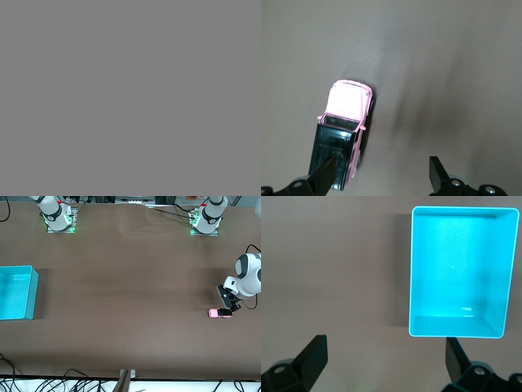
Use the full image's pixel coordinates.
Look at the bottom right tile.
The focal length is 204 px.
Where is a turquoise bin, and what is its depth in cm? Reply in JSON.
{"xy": [499, 272], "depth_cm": 52.4}
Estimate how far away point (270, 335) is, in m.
0.637
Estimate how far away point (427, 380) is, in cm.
65.7
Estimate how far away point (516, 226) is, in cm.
45.4
